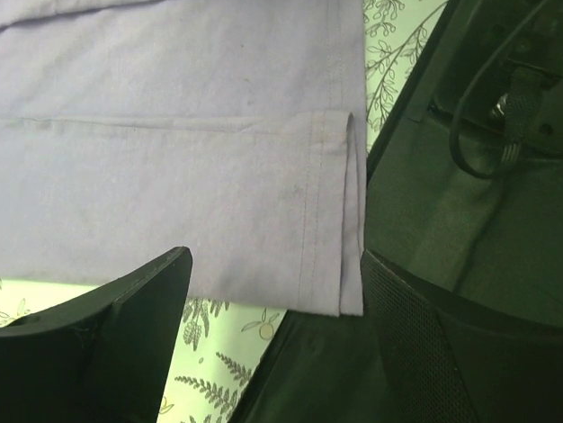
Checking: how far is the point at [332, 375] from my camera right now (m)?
0.178 m
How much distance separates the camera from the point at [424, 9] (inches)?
7.7 in
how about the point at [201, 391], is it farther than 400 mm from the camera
no
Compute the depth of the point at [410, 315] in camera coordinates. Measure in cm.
9.5 cm
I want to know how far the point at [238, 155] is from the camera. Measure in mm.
201 mm
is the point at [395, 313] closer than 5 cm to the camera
no
